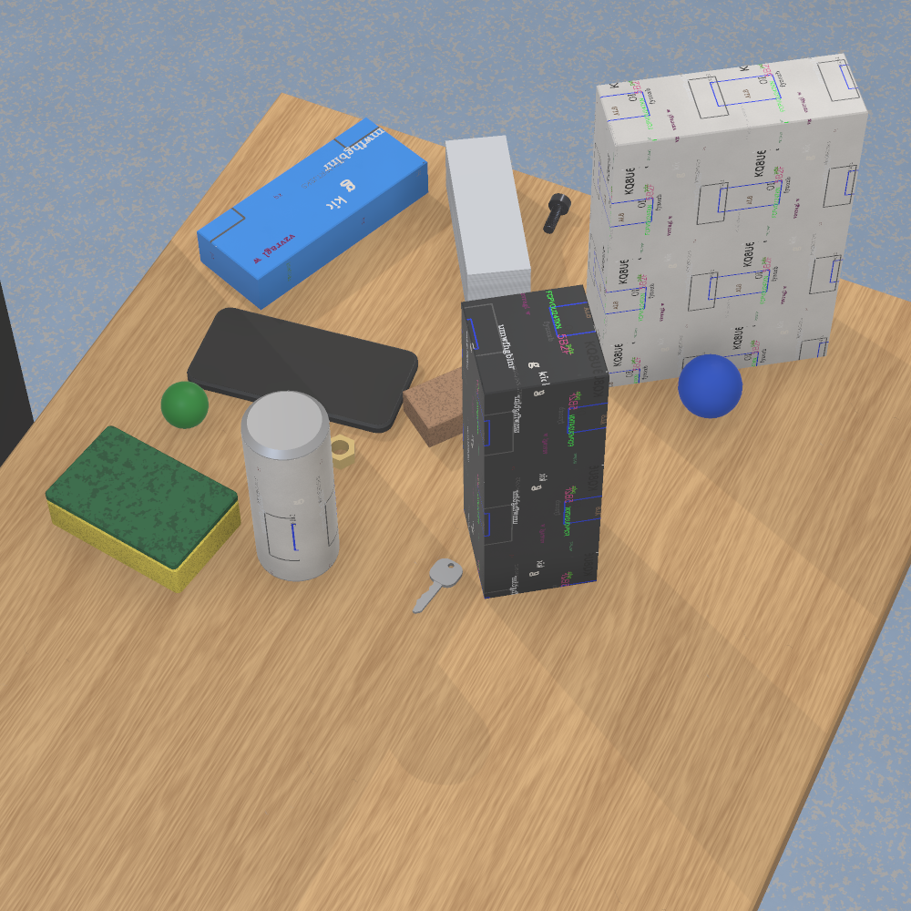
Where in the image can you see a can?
(291, 485)

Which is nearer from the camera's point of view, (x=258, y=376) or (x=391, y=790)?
(x=391, y=790)

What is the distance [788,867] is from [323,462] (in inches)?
45.44

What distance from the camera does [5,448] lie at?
2308 mm

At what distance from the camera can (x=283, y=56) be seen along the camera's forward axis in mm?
3175

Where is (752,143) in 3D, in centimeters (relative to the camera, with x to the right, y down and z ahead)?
(18.1, -19.0, 144.9)

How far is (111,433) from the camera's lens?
1549mm

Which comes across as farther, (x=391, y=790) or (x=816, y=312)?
(x=816, y=312)

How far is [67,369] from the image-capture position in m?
2.845

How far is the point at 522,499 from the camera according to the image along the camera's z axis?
4.690 ft

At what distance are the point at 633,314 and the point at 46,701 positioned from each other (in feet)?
1.475

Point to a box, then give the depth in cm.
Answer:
(533, 439), 138.5 cm

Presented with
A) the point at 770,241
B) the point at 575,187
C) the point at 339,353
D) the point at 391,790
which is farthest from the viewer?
the point at 575,187

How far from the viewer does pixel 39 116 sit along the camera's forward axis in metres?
3.111

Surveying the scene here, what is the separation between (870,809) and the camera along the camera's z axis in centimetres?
246.7

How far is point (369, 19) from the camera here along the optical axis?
321.9 cm

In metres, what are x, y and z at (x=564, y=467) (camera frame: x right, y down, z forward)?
(0.064, 0.007, 1.412)

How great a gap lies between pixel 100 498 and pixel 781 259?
1.518 feet

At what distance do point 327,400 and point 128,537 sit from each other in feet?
0.586
